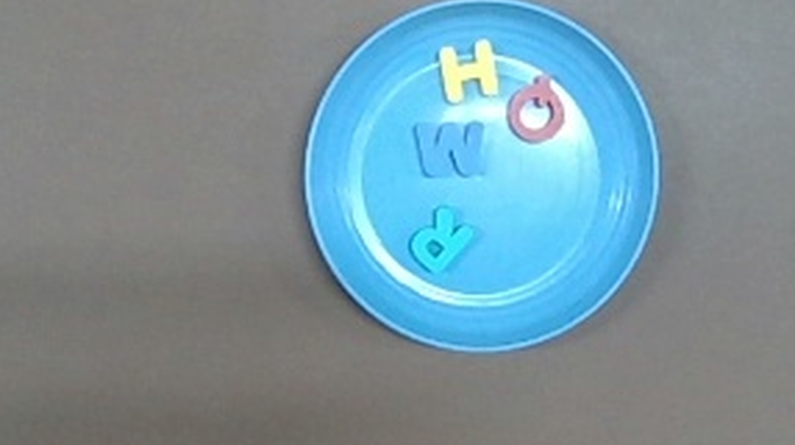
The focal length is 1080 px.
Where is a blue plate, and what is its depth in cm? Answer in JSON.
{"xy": [579, 229], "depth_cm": 62.1}
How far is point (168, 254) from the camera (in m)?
0.633
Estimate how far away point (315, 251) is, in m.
0.631
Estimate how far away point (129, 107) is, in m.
0.623
